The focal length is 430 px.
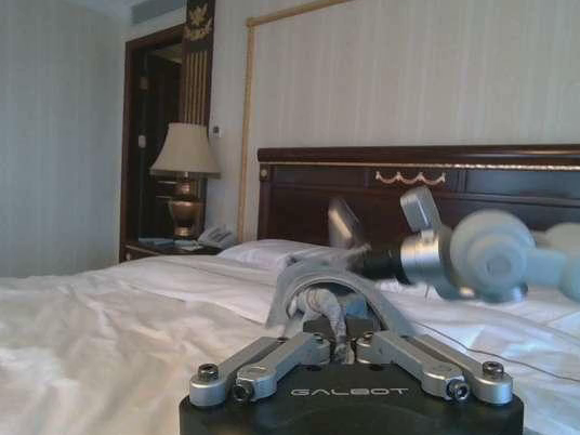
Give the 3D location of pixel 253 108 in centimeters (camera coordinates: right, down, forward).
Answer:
(-22.1, -66.8, 266.1)

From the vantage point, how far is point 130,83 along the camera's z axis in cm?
359.9

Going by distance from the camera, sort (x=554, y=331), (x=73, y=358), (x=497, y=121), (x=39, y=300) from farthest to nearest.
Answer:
(x=497, y=121) → (x=39, y=300) → (x=554, y=331) → (x=73, y=358)

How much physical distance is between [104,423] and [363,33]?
2.06 m

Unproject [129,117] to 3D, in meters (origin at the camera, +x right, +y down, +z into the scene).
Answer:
(-1.324, -0.826, 3.615)

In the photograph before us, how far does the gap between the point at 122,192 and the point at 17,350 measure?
301.1cm

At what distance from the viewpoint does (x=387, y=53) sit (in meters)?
2.06

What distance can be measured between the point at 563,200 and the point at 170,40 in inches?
113.50

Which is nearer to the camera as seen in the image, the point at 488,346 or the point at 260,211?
the point at 488,346

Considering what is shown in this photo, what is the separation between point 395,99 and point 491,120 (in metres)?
0.47

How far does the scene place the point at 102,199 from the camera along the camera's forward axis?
3650mm

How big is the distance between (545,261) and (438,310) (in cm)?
72.4

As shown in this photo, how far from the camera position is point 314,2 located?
2329mm

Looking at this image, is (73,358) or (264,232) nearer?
(73,358)

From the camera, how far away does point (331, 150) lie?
2218mm

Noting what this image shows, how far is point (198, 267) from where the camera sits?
1.52 metres

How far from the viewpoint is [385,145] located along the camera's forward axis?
207.5 cm

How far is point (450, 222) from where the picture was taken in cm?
182.6

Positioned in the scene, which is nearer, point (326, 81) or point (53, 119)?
point (326, 81)

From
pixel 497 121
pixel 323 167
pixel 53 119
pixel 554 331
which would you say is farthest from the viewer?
pixel 53 119

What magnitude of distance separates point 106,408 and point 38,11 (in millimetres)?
3445

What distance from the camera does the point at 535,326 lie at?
0.98 metres

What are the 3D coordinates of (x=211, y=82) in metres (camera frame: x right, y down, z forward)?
(-0.525, -0.904, 2.922)
